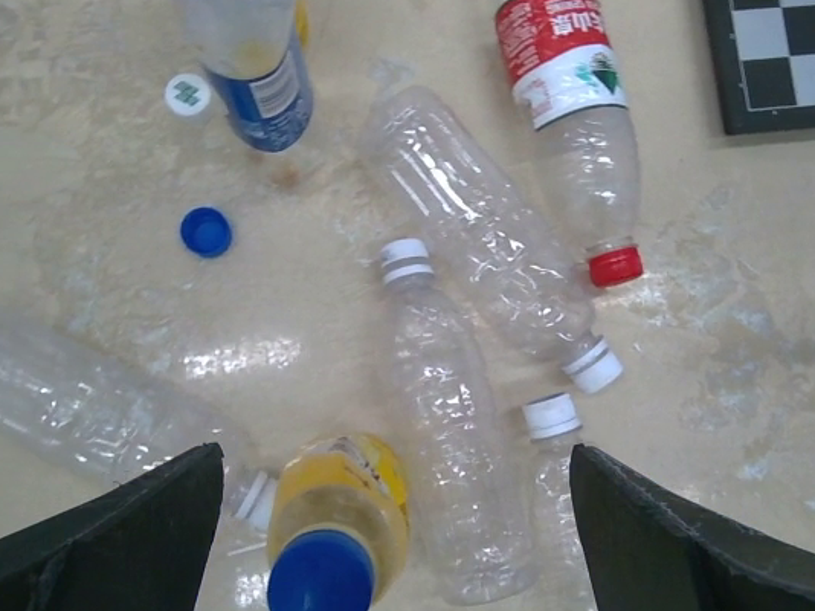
[request] Which word wrongly describes where the red cap at pixel (617, 266) is relative to the blue cap at pixel (321, 579), right or left?
[reply] left
[request] If the gripper needs to retreat from the red cap at pixel (617, 266), does it go right or left from the camera's viewpoint?
[reply] left
[request] Sliding a ruler held flat across the picture from its top edge downward, which of the red cap at pixel (617, 266) or the orange-yellow bottle at pixel (338, 526) does the ruler reach first?
[reply] the red cap
